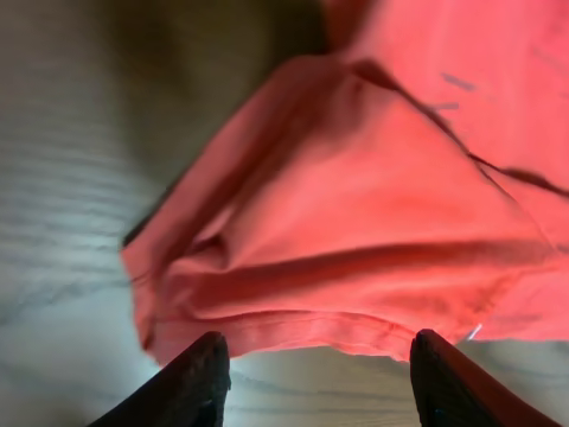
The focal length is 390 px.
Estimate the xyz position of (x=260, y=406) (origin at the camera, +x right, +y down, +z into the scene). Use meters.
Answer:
(-0.014, 0.112, 0.225)

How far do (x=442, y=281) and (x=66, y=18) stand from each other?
22.2cm

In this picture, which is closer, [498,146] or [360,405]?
[498,146]

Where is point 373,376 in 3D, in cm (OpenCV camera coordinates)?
(5.9, 10.6, 24.6)

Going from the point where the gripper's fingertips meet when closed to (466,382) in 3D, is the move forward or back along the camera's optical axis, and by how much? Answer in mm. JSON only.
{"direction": "back", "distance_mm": 32}

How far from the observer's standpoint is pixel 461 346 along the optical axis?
26.3cm

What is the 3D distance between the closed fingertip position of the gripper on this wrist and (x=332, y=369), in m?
0.153

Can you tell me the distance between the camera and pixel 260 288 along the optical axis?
18.8 centimetres

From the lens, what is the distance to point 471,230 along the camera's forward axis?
0.227 meters

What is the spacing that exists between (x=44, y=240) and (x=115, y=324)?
0.161 feet

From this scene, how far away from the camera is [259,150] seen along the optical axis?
0.181 meters

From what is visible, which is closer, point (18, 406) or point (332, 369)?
point (18, 406)

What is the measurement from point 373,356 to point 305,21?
0.643 ft

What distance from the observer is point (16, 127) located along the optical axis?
0.153 metres

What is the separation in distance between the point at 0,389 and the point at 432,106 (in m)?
0.245

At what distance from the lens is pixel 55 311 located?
17.6cm

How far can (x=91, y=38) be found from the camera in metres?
0.152

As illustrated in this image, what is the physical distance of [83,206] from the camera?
16.7cm

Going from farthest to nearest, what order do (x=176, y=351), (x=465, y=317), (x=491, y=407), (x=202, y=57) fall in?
1. (x=465, y=317)
2. (x=176, y=351)
3. (x=202, y=57)
4. (x=491, y=407)

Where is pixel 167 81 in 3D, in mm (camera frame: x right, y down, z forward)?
(-48, -54, 163)

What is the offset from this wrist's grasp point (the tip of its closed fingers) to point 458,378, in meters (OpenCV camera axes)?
(0.022, -0.005, -0.030)

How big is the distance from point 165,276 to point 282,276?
2.16 inches

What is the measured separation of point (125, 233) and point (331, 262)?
99 millimetres

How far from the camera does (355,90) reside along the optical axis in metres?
0.179

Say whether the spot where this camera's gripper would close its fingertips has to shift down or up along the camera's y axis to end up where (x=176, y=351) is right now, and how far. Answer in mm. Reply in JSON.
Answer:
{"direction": "down", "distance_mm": 34}

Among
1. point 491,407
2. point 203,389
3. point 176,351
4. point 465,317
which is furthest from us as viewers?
point 465,317
